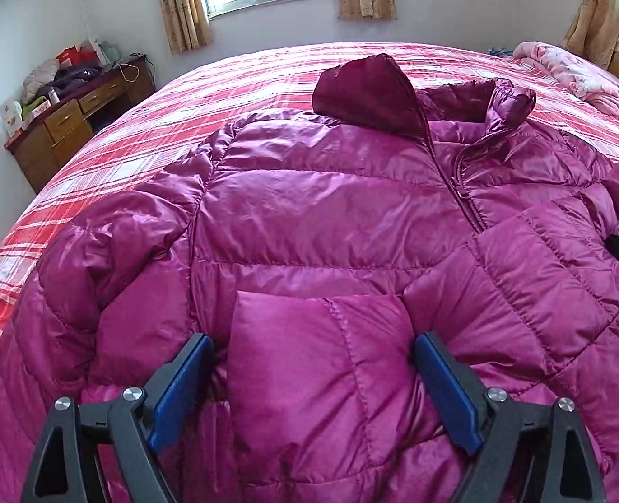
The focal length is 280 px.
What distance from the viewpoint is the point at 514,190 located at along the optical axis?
146mm

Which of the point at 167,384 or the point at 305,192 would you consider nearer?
the point at 167,384

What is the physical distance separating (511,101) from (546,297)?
16.0 cm

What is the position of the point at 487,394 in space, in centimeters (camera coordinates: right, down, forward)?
(5.4, 4.3, 6.4)

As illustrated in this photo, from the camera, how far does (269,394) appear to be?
8.2 cm

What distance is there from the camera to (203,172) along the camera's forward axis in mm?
167

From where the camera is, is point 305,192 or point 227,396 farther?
point 305,192

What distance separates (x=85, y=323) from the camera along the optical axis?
0.337ft

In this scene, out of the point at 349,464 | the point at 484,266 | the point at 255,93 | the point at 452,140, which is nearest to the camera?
the point at 349,464

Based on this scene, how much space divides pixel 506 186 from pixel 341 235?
0.127m

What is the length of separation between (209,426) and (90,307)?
0.085 metres

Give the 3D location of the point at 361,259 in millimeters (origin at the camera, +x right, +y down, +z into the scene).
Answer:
(24, 4, 126)

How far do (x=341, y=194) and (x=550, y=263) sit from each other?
11.5 cm

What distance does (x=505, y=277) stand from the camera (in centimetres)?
10.1

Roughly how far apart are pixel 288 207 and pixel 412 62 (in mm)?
606

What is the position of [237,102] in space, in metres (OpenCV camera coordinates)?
(-0.113, -0.233, 0.381)

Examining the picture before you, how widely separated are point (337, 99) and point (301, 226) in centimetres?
14.3

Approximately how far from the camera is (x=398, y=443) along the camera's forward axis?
0.073 metres

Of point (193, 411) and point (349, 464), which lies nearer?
point (349, 464)

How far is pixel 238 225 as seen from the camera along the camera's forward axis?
134mm

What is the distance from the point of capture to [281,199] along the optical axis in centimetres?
14.1

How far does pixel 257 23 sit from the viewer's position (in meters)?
1.304

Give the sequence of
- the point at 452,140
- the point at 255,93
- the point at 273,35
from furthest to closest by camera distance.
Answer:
the point at 273,35 > the point at 255,93 > the point at 452,140
